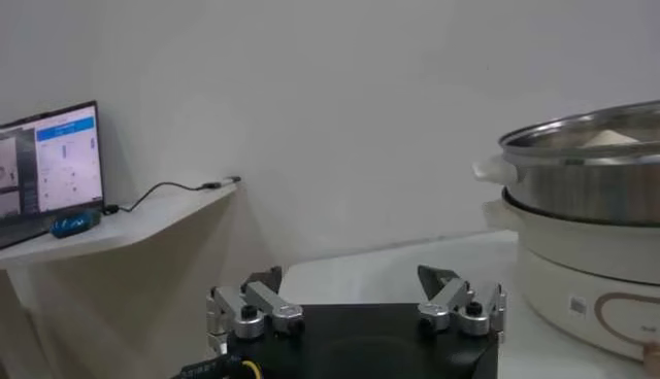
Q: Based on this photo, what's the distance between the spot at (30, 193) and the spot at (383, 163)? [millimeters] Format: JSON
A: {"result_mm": 801}
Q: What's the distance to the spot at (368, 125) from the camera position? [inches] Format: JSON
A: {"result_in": 27.0}
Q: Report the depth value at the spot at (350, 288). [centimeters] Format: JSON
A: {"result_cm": 59.4}
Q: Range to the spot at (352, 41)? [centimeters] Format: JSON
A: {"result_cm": 65.5}
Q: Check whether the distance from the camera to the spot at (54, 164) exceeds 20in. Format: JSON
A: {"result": true}
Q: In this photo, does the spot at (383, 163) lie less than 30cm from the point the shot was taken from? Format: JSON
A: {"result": false}
